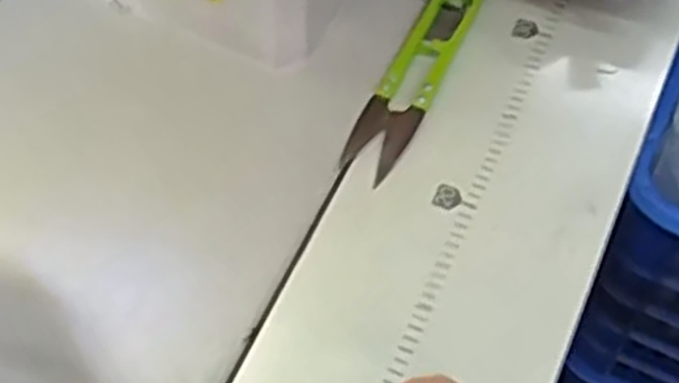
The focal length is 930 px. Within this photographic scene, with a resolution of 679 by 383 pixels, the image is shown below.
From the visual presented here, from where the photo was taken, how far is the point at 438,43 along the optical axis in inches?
16.81

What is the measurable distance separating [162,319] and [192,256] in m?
0.03

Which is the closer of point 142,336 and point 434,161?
point 142,336

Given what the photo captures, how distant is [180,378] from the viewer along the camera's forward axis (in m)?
0.36

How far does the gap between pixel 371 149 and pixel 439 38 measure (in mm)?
66

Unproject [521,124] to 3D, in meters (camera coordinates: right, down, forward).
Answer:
(0.081, -0.030, 0.408)

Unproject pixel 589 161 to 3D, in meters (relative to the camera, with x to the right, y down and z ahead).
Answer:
(0.109, -0.013, 0.400)

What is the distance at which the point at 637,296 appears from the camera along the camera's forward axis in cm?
68.2

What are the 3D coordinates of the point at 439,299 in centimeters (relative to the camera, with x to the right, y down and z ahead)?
(4.0, 4.4, 37.2)

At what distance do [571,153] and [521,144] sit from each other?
22 millimetres

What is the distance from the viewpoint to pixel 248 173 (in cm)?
39.8

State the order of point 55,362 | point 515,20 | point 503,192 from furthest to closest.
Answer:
1. point 515,20
2. point 503,192
3. point 55,362

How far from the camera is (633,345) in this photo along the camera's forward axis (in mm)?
739

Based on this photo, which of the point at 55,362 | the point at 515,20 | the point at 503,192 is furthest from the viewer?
the point at 515,20

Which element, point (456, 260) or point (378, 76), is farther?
point (378, 76)

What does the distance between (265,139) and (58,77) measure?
0.10 meters

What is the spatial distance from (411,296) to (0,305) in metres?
0.16

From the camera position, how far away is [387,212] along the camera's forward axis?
0.39 meters

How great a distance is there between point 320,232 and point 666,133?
348mm

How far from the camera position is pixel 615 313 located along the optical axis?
71.6cm

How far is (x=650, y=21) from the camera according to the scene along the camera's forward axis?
1.412ft

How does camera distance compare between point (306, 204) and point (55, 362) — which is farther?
point (306, 204)

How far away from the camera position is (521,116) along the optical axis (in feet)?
1.34
